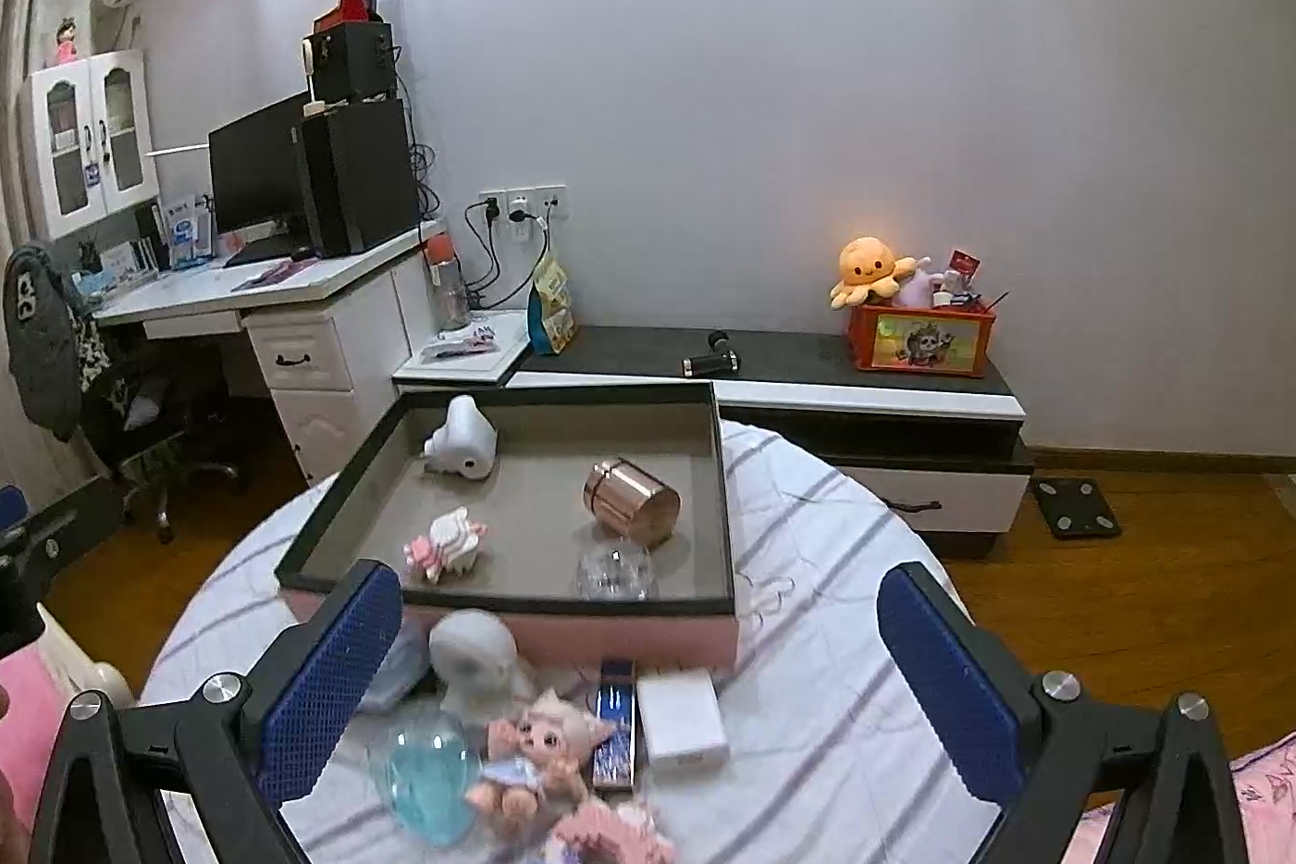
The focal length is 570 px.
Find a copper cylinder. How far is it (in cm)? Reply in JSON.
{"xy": [631, 499], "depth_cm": 36.2}
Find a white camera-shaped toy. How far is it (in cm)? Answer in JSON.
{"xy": [462, 439], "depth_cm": 43.7}
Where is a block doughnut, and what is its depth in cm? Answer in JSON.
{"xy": [599, 855], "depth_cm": 19.0}
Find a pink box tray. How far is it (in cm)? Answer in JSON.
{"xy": [648, 626], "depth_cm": 27.7}
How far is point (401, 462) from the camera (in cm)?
47.6
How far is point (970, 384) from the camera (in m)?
1.146
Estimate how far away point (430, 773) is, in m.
0.237
